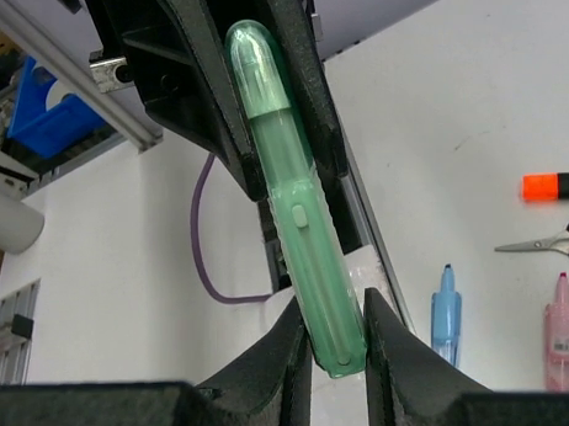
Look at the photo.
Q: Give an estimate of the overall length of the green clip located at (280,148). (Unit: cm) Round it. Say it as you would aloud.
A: Eight centimetres.
